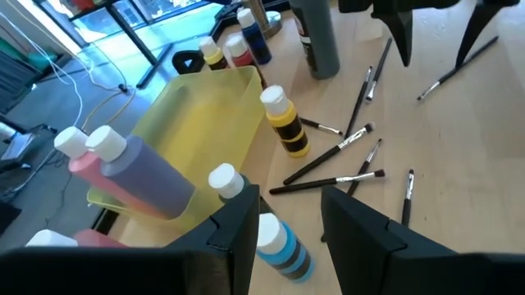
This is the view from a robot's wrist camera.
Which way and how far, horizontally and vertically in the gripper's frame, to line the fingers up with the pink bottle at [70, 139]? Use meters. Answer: left: 0.205 m / down: 0.024 m
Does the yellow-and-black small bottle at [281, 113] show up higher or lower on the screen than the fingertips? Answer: higher
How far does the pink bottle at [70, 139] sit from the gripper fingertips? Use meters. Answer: 0.257 m
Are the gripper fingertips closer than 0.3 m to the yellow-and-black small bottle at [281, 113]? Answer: yes
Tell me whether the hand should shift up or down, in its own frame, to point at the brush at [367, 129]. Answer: down
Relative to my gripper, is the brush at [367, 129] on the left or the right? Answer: right
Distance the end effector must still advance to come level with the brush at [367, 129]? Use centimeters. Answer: 22.3 cm
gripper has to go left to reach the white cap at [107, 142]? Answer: yes
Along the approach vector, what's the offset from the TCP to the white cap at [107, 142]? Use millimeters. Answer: 129 mm
